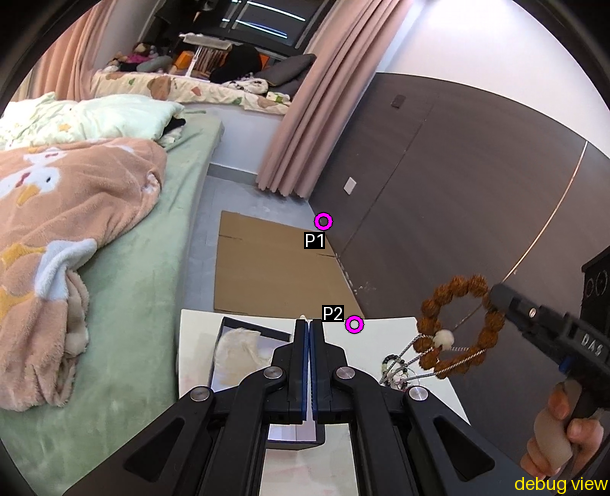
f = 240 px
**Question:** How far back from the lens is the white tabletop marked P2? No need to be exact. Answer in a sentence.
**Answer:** By my estimate, the white tabletop marked P2 is 15 inches from the camera.

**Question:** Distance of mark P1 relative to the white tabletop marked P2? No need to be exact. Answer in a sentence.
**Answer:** Between the white tabletop marked P2 and mark P1, the distance is 50 inches.

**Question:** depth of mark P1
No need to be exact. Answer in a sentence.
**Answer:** Relative to the camera, mark P1 sits at a depth of 62 inches.

